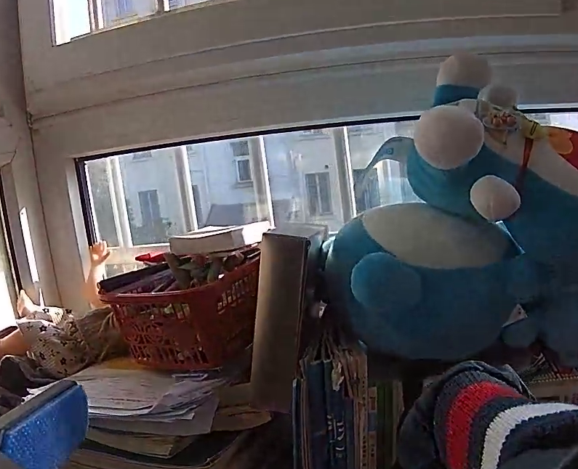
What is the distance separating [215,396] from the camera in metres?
0.474

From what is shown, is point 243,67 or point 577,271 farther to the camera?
point 243,67

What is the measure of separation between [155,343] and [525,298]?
13.70 inches

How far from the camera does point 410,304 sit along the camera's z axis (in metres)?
0.438

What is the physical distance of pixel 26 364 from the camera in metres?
0.576

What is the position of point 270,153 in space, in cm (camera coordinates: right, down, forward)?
(-2.3, -10.4, 69.0)

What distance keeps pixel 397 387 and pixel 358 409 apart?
45 millimetres

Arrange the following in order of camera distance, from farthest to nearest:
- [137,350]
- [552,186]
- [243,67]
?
[243,67] > [137,350] > [552,186]

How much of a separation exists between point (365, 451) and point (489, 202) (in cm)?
25.3

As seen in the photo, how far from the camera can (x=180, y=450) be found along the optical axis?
1.515ft

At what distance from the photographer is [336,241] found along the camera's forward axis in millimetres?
475

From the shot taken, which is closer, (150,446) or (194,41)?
(150,446)

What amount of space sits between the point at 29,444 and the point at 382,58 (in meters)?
0.559

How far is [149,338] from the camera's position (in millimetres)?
506

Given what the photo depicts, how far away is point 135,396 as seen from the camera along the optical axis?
476 mm

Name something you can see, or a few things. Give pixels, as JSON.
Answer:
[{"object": "striped knit cuff", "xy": [478, 425]}]

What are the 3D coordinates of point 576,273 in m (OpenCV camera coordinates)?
(0.263, 0.033, 0.446)

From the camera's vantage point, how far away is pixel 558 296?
0.464 meters
